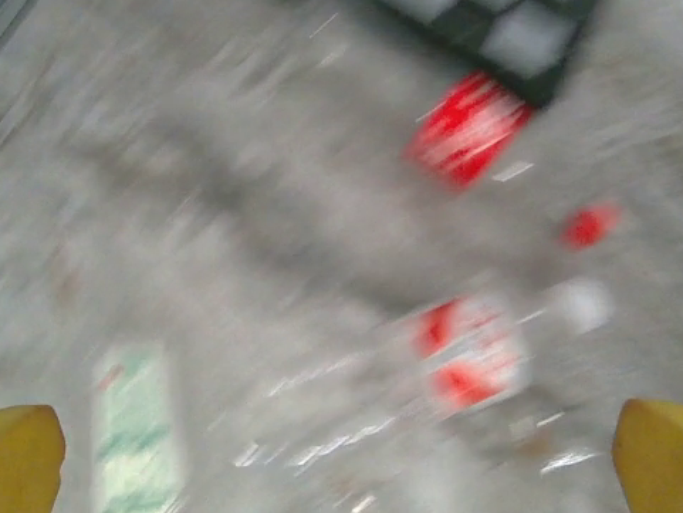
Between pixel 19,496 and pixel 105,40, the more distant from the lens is pixel 105,40.
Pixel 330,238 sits 14.3 in from the camera.
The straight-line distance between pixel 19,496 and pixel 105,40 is 14.4 in.
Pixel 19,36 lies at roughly 14.4 in from the camera.
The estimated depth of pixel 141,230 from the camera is 13.6 in.
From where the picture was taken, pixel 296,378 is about 13.2 in away.
